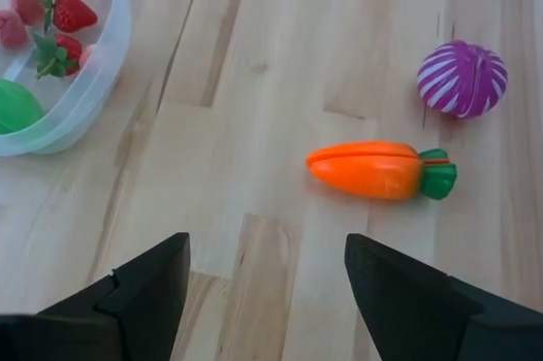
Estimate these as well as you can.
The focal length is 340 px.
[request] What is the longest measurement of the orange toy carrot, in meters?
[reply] 0.093 meters
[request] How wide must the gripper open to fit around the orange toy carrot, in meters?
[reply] 0.037 meters
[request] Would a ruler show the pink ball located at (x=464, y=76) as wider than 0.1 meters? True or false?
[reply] false
